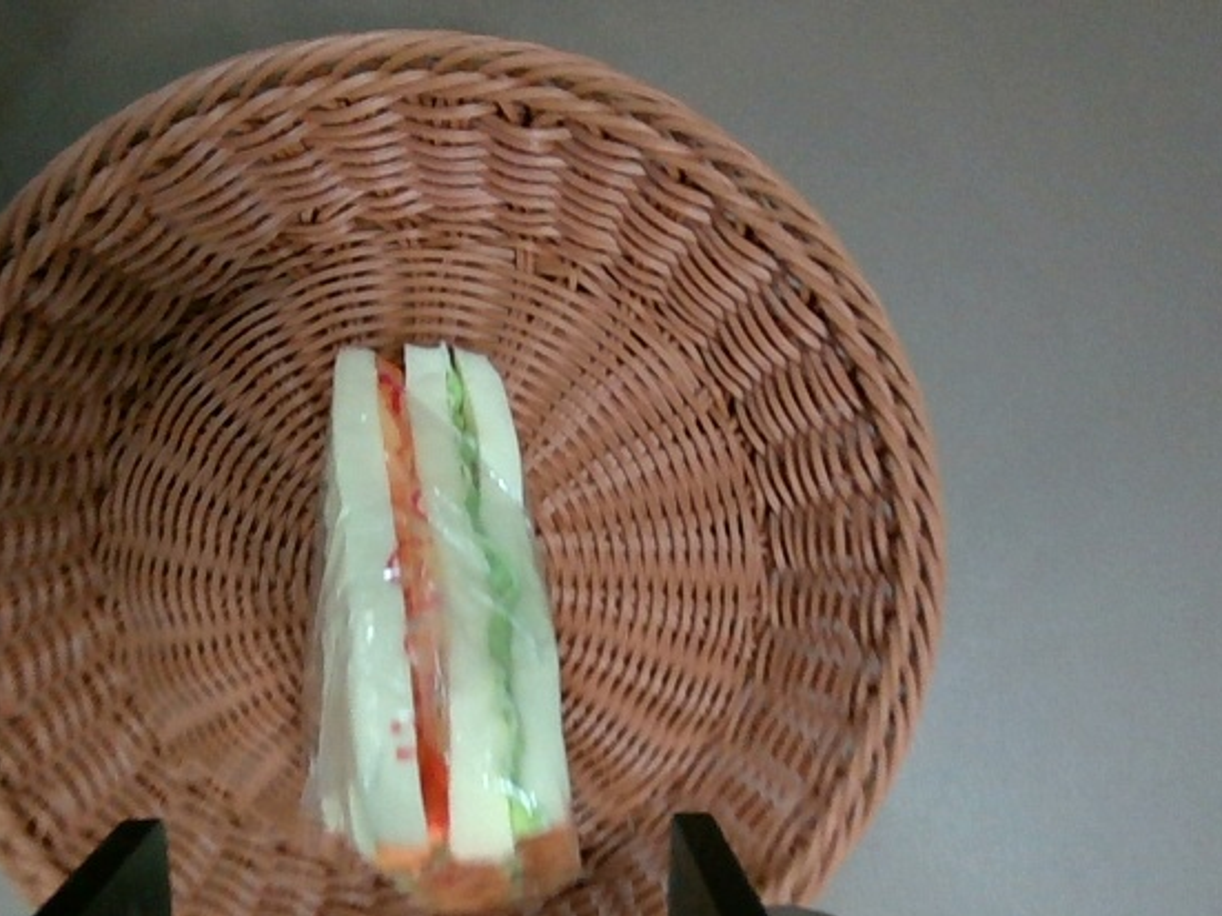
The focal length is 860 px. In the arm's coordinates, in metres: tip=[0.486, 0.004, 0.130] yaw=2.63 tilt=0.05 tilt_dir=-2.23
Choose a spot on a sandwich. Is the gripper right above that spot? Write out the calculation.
Sandwich: pixel (444, 775)
Going straight down, the gripper lands at: (482, 716)
Error right in the image: about -0.010 m
Error up in the image: about -0.015 m
Image right, in the arm's axes = (cos(yaw), sin(yaw)) = (cos(2.63), sin(2.63)) = (-0.872, 0.490)
Image up, in the arm's axes = (-sin(yaw), cos(yaw)) = (-0.490, -0.872)
Move = error right * image right + error up * image up = -0.010 * (-0.872, 0.490) + (-0.015) * (-0.490, -0.872) = (0.016, 0.008) m
Goal = tip + move = (0.486, 0.004) + (0.016, 0.008) = (0.502, 0.012) m
Length of the move = sqrt(0.016^2 + 0.008^2) = 0.018 m
Lined up (within 0.02 m)? 0.018 < 0.02, so yes
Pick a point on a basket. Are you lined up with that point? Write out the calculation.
Basket: pixel (109, 449)
Going straight down, the gripper lands at: (482, 716)
Error right in the image: about -0.115 m
Error up in the image: about 0.070 m
Image right, in the arm's axes = (cos(yaw), sin(yaw)) = (cos(2.63), sin(2.63)) = (-0.872, 0.490)
Image up, in the arm's axes = (-sin(yaw), cos(yaw)) = (-0.490, -0.872)
Move = error right * image right + error up * image up = -0.115 * (-0.872, 0.490) + 0.070 * (-0.490, -0.872) = (0.066, -0.117) m
Goal = tip + move = (0.486, 0.004) + (0.066, -0.117) = (0.552, -0.113) m
Length of the move = sqrt(0.066^2 + (-0.117)^2) = 0.134 m
Lined up (within 0.02 m)? 0.134 >= 0.02, so no
